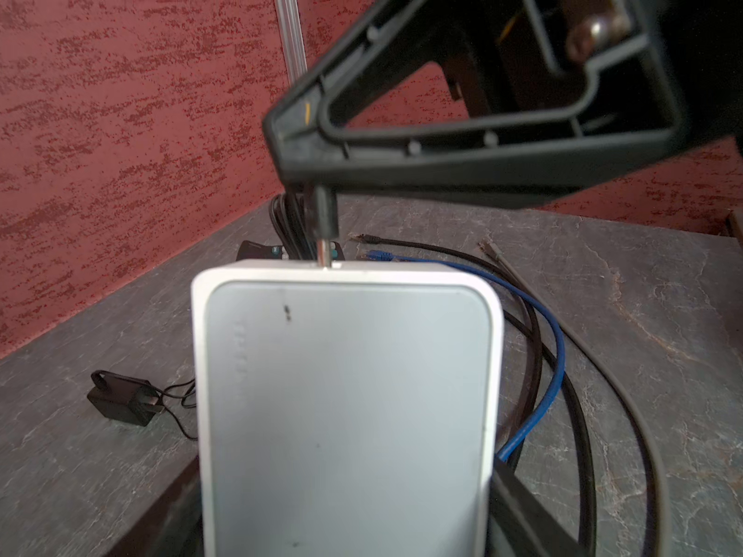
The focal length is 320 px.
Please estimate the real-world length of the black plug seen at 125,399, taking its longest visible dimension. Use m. 0.067
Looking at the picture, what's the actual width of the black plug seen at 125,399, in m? 0.039
